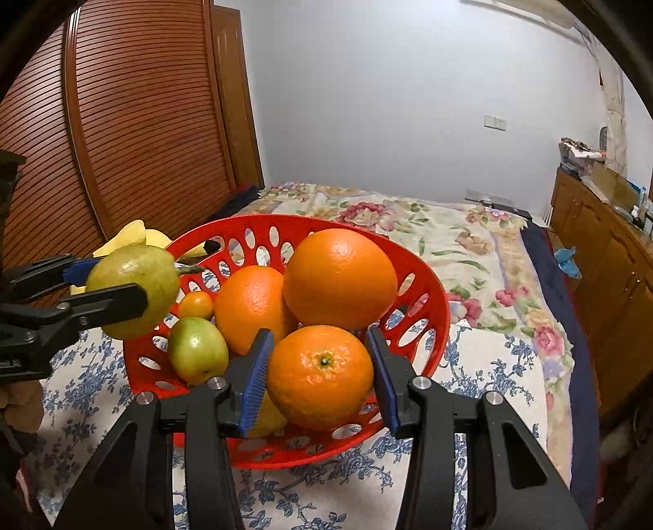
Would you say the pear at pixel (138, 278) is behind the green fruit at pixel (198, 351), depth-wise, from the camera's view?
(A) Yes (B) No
B
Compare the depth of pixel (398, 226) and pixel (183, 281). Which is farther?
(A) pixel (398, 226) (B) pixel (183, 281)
A
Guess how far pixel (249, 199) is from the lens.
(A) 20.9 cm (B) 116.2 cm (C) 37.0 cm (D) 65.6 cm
B
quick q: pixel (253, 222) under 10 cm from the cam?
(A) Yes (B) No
B
